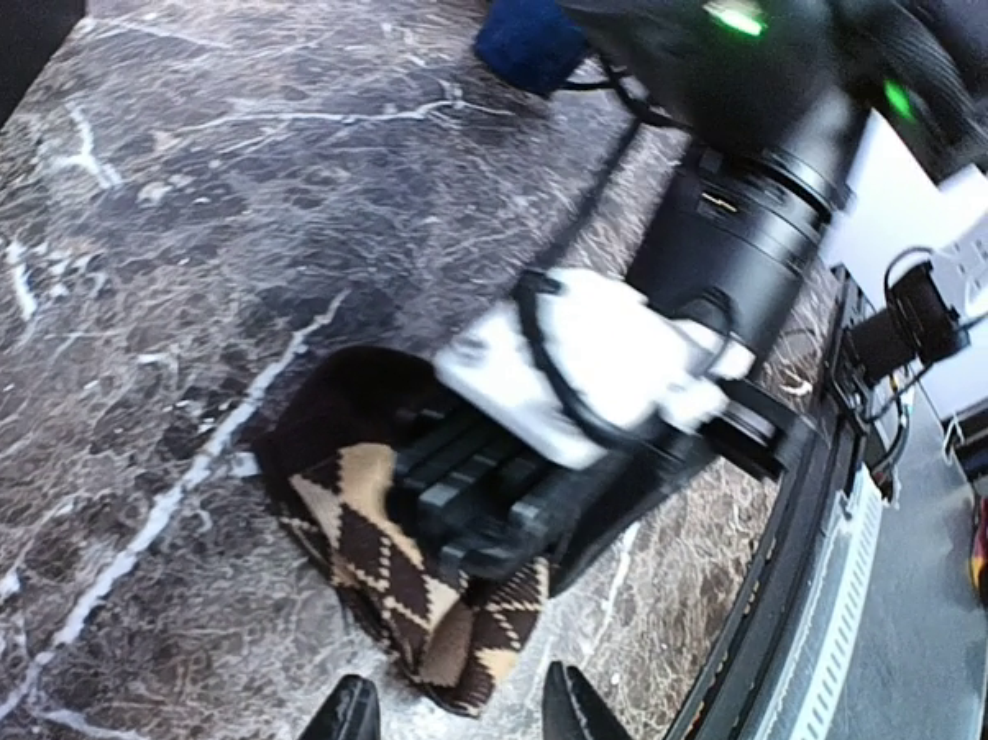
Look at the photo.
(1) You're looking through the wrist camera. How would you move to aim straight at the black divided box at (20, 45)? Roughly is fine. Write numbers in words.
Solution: left twenty centimetres, then up sixteen centimetres
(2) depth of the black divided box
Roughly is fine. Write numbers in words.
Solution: seventeen centimetres
